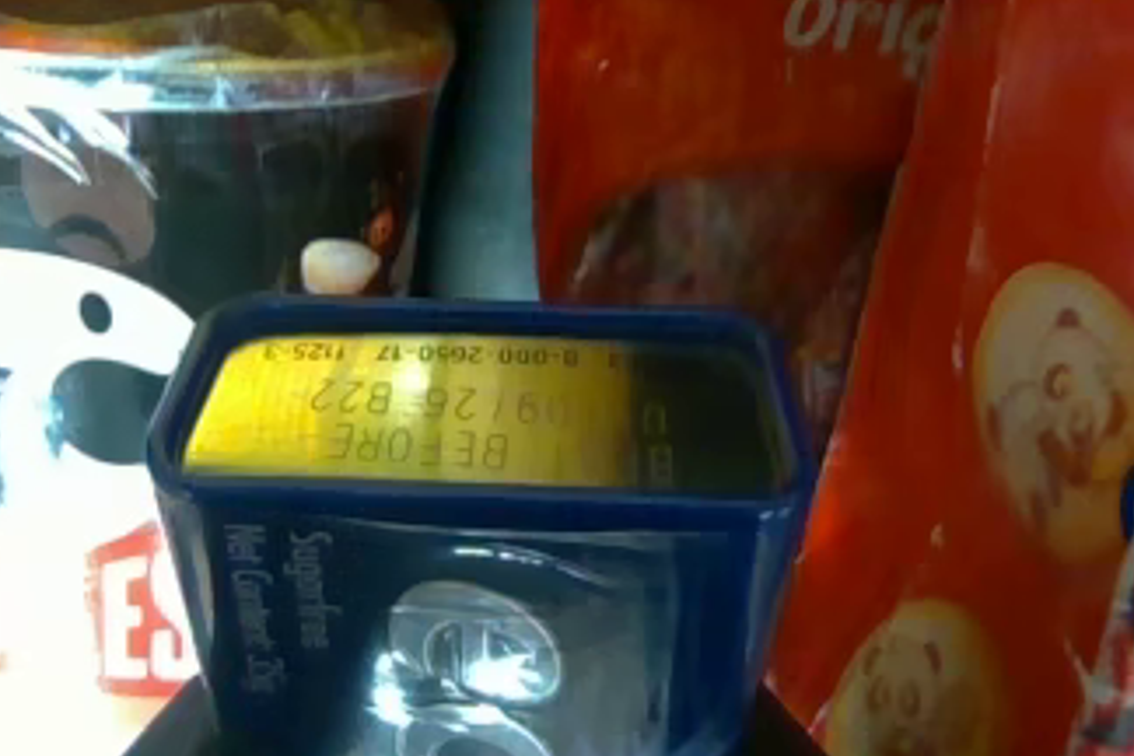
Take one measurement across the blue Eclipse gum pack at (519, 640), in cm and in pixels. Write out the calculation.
Actual span ≈ 3.4 cm
Edges: (201, 640), (761, 640)
Span in pixels = 761 − 201 = 560 px
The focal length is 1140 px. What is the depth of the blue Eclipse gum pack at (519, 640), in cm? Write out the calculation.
Depth = focal length × actual span ÷ span in pixels = 1140 × 3.4 ÷ 560 = 6.9 cm
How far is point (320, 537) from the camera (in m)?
0.065
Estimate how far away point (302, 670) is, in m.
0.071
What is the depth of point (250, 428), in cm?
7.0
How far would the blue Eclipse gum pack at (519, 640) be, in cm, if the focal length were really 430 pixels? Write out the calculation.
Depth = focal length × actual span ÷ span in pixels = 430 × 3.4 ÷ 560 = 2.6 cm
